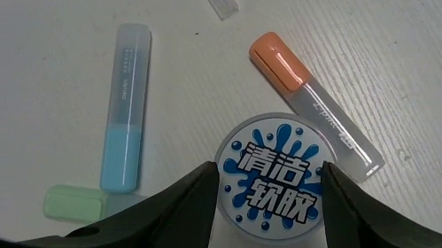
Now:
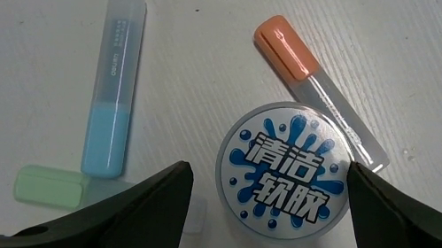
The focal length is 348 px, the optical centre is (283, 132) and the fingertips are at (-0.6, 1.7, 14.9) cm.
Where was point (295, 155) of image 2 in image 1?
[283, 161]
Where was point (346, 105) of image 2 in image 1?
[339, 111]
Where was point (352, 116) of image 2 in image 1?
[345, 121]
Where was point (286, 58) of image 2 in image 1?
[280, 72]
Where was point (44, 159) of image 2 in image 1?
[69, 179]
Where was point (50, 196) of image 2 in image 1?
[75, 211]
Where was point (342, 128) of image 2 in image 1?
[334, 133]
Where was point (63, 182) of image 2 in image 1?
[85, 198]
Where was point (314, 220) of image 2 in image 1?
[303, 220]
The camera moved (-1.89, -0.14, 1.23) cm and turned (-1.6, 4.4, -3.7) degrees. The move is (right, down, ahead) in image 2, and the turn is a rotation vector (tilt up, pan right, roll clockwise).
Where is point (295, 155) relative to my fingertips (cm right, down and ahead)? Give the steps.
Match in image 1: (283, 161)
Lens distortion: small
Without the rotation = (283, 161) rotated by (1.6, -4.4, 3.7) degrees = (255, 150)
Parallax in x = 255 - 295 = -40 px
Pixels from centre = 255 - 283 = -28 px
Depth = (focal length · move right - pixels from centre · move ahead) / parallax = (348 · (-1.89) - (-28) · 1.23) / (-40) = (-657.72 - (-34.44)) / (-40) = -623.28 / (-40) = 15.6 cm
Right of the camera = (x - centre x) · depth / focal length = (295 - 283) · 15.6 / 348 = 0.5 cm
Down from the camera = (y - centre y) · depth / focal length = (155 - 132) · 15.6 / 348 = 1.0 cm
Offset = (right, down, depth) - fingertips = (0.5, 1.0, 15.6) - (-0.6, 1.7, 14.9) = (1.1, -0.7, 0.7) cm
Is that point where the fingertips would close? maybe
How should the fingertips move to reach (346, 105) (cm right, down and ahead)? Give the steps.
Match in image 1: (339, 111)
Lens distortion: small
Without the rotation = (339, 111) rotated by (1.6, -4.4, 3.7) degrees = (313, 104)
Parallax in x = 313 - 346 = -33 px
Pixels from centre = 313 - 283 = 30 px
Depth = (focal length · move right - pixels from centre · move ahead) / parallax = (348 · (-1.89) - 30 · 1.23) / (-33) = (-657.72 - 36.9) / (-33) = -694.62 / (-33) = 21.0 cm
Right of the camera = (x - centre x) · depth / focal length = (346 - 283) · 21.0 / 348 = 3.8 cm
Down from the camera = (y - centre y) · depth / focal length = (105 - 132) · 21.0 / 348 = -1.6 cm
Offset = (right, down, depth) - fingertips = (3.8, -1.6, 21.0) - (-0.6, 1.7, 14.9) = (4.4, -3.3, 6.1) cm
Is that point where the fingertips would close? no
